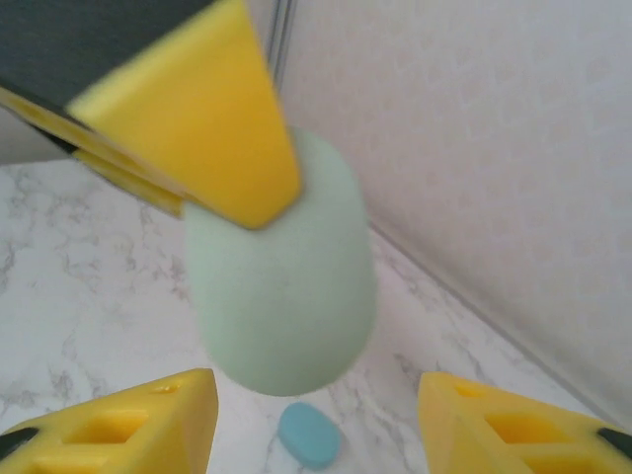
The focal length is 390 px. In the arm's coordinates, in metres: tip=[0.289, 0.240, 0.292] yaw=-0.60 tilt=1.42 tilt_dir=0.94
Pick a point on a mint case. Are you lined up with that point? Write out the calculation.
Mint case: at (286, 306)
Where the gripper would land if it went straight down: (317, 388)
Error right in the image ≈ -0.013 m
Error up in the image ≈ 0.001 m
Image right, in the arm's axes = (cos(yaw), sin(yaw)) = (cos(-0.60), sin(-0.60)) = (0.825, -0.565)
Image up, in the arm's axes = (-sin(yaw), cos(yaw)) = (0.565, 0.825)
Move = error right × image right + error up × image up = -0.013 × (0.825, -0.565) + 0.001 × (0.565, 0.825) = (-0.010, 0.008) m
Target = tip + move = (0.289, 0.240) + (-0.010, 0.008) = (0.279, 0.248) m
Length of the move = √((-0.010)² + 0.008²) = 0.013 m
Lined up (within 0.02 m)? 0.013 < 0.02, so yes
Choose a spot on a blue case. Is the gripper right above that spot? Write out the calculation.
Blue case: at (309, 435)
Where the gripper would land if it went straight down: (317, 388)
Error right in the image ≈ 0.056 m, after correcting for the viewing angle (in raw pixels, the point is left of the landing spot)
Error up in the image ≈ 0.128 m, after correcting for the viewing angle (in raw pixels, the point is below the landing spot)
Image right, in the arm's axes = (cos(yaw), sin(yaw)) = (cos(-0.60), sin(-0.60)) = (0.825, -0.565)
Image up, in the arm's axes = (-sin(yaw), cos(yaw)) = (0.565, 0.825)
Move = error right × image right + error up × image up = 0.056 × (0.825, -0.565) + 0.128 × (0.565, 0.825) = (0.119, 0.074) m
Target = tip + move = (0.289, 0.240) + (0.119, 0.074) = (0.408, 0.314) m
Length of the move = √(0.119² + 0.074²) = 0.140 m
Lined up (within 0.02 m)? 0.140 ≥ 0.02, so no
